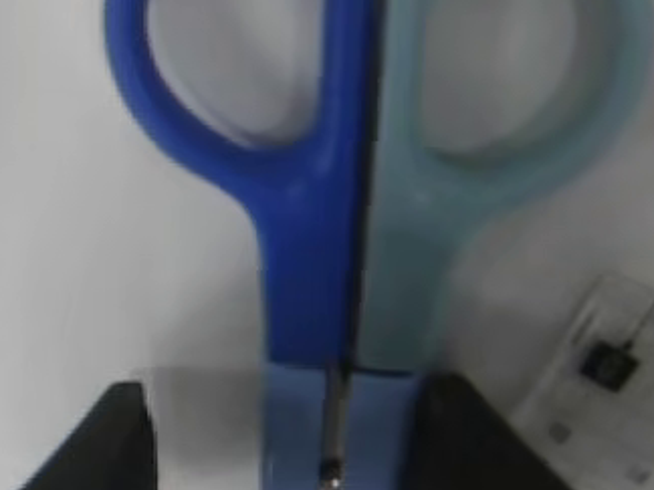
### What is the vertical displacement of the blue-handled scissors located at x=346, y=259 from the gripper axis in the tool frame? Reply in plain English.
The blue-handled scissors located at x=346, y=259 are 24 millimeters up.

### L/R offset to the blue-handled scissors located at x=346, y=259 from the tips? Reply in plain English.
It comes to 7 millimeters to the right.

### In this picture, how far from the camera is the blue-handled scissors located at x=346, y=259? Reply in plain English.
Roughly 106 millimeters.

